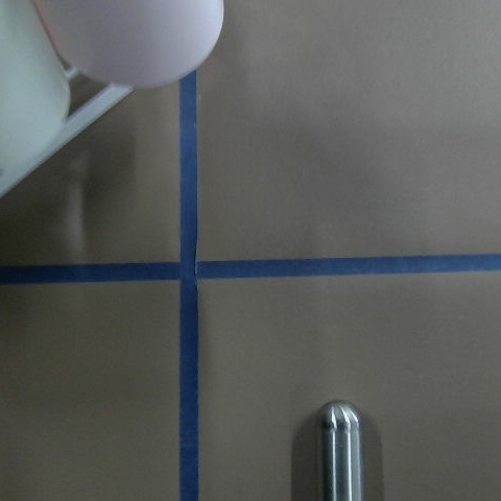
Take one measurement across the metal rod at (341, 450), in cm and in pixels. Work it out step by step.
Real span ≈ 2.0 cm
Edge pixels: (321, 451), (361, 450)
Apparent span = √((361 - 321)² + (451 - 450)²) = 40 px
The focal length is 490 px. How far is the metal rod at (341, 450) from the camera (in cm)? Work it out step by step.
Depth = focal length × real span / apparent span = 490 × 2.0 / 40 = 24.5 cm
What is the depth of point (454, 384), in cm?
26.6
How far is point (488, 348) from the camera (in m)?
0.269
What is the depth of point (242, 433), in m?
0.257
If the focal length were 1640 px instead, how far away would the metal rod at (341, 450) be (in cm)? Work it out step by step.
Depth = focal length × real span / apparent span = 1640 × 2.0 / 40 = 82.0 cm
